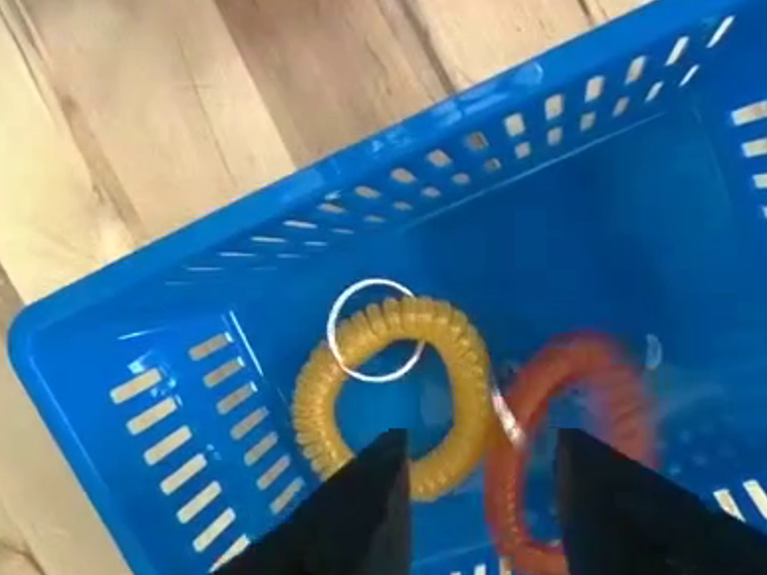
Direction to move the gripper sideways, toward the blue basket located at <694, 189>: right.
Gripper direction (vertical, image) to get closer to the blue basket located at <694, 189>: up.
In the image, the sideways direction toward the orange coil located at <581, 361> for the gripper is right.
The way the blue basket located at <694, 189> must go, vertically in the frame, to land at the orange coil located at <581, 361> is down.
